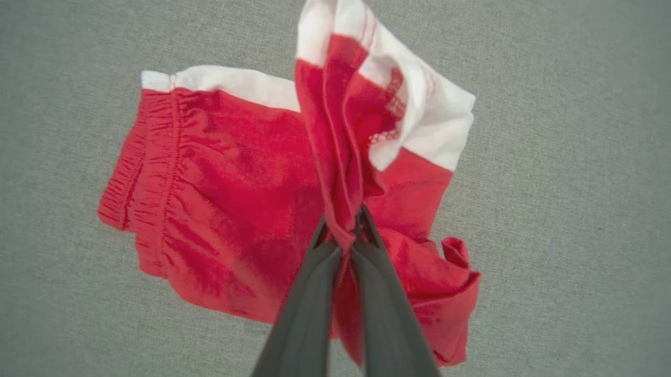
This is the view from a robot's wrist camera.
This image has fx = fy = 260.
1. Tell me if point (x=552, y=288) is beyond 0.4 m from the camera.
no
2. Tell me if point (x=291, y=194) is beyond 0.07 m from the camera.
yes
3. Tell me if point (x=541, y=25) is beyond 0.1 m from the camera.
yes
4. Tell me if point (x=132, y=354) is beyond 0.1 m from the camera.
yes
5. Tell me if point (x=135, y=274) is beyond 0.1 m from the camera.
yes
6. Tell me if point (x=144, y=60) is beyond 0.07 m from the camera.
yes
